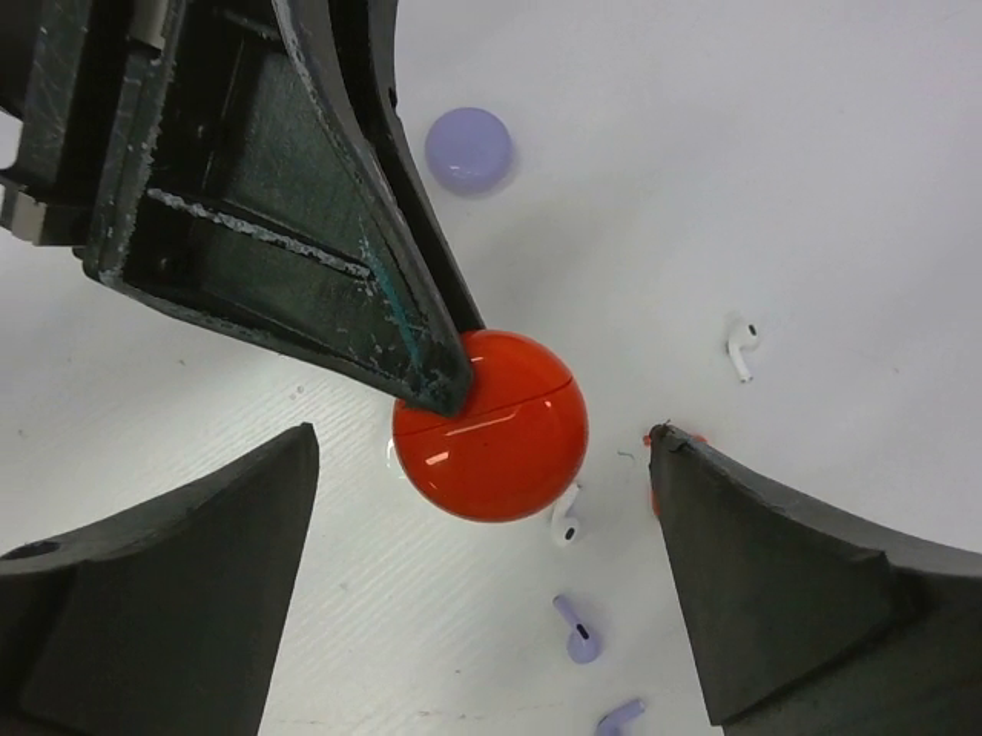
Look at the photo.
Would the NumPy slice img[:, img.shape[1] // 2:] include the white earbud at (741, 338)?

yes

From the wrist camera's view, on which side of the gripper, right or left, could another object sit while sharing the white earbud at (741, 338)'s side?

right

